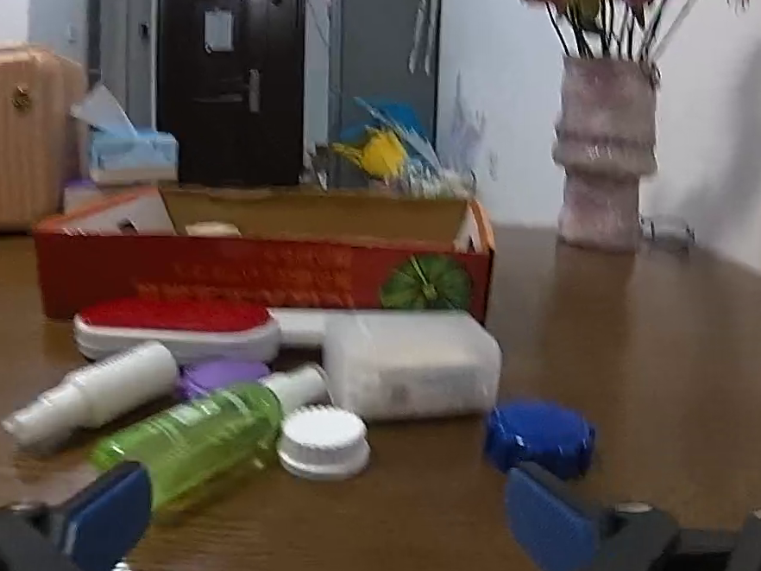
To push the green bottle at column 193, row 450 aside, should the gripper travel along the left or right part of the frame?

Left

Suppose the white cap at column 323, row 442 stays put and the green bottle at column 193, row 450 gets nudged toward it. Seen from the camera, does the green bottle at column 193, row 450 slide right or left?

Right

